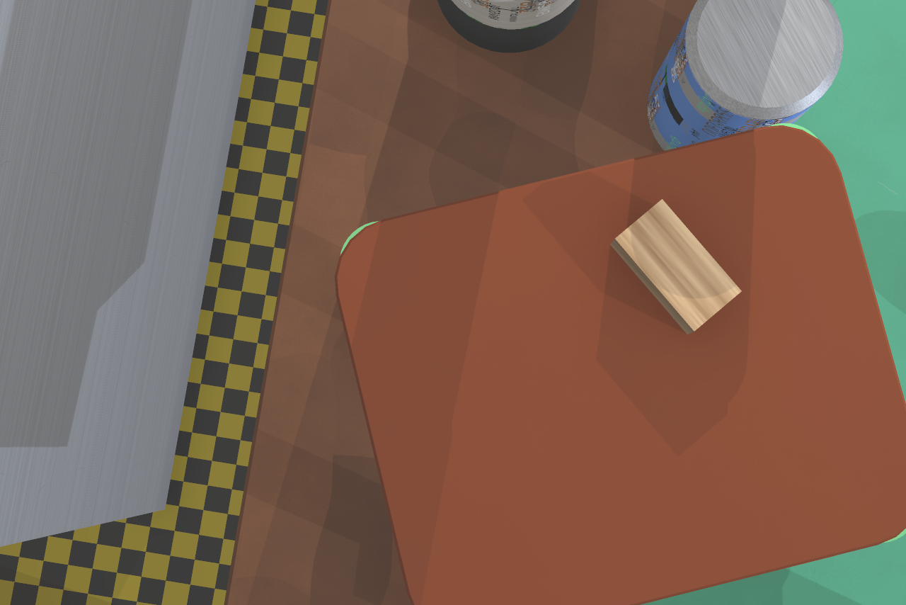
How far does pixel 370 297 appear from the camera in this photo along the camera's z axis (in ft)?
1.560

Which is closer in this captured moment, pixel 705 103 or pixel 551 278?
pixel 551 278

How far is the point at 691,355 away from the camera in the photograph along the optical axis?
47.4cm

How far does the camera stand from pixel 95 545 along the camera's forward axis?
1459 millimetres

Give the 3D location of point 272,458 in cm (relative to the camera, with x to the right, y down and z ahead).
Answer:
(-8.8, 7.6, 67.6)

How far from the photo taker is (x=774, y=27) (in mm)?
572

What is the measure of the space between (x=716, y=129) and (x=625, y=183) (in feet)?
0.463

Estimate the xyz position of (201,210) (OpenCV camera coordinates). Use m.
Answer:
(-0.257, -0.094, 1.408)

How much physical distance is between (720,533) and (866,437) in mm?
60

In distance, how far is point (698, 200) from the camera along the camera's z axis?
1.572 feet

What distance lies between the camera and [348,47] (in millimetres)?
697

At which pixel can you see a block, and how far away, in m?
(675,267), 0.463 m

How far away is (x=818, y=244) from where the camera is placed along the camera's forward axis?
478mm

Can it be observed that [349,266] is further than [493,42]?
No

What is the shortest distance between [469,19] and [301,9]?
0.894 metres

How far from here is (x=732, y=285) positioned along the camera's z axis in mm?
462

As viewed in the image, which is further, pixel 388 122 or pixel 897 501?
pixel 388 122

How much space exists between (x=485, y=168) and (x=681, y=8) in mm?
130
